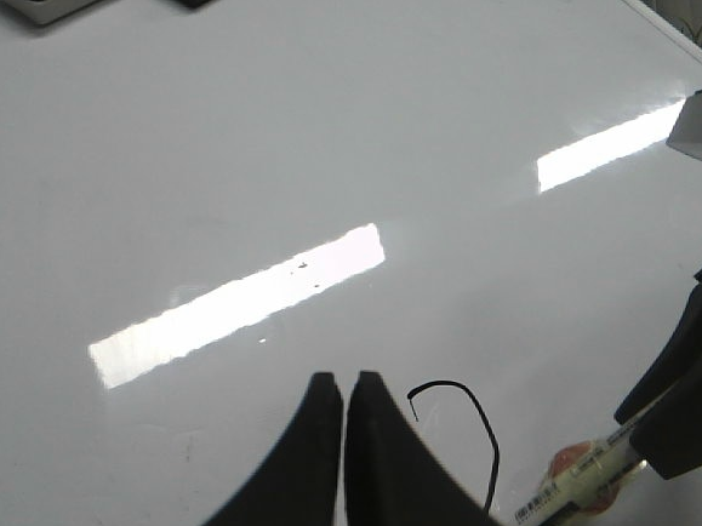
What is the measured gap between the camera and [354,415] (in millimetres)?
95

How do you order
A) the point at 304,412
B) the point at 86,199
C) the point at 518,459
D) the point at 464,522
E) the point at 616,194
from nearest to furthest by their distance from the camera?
the point at 464,522 → the point at 304,412 → the point at 518,459 → the point at 86,199 → the point at 616,194

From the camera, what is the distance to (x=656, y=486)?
323mm

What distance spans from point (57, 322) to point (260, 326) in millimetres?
101

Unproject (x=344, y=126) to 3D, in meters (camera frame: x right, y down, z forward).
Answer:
(-0.004, -0.100, 0.433)

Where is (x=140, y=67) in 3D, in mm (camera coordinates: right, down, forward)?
(-151, -140, 426)

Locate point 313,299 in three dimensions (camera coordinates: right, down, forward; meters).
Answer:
(-0.022, 0.021, 0.343)

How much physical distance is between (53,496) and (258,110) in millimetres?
272

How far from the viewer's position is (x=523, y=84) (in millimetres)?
507

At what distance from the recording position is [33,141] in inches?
14.37

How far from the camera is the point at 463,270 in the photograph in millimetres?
378

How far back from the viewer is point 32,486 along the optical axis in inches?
10.29

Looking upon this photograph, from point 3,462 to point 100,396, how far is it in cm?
4.6

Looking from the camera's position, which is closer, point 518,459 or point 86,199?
point 518,459

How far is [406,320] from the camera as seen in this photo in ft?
1.144

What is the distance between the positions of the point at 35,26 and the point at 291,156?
0.216 meters

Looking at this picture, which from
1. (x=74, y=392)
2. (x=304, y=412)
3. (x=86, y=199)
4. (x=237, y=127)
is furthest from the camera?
(x=237, y=127)

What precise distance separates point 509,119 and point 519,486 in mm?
286

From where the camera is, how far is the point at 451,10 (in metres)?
0.553

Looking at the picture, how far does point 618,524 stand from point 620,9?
51.9 cm

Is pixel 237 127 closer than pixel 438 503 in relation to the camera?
No

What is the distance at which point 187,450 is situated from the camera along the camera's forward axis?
0.930 ft

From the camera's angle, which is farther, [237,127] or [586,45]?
[586,45]
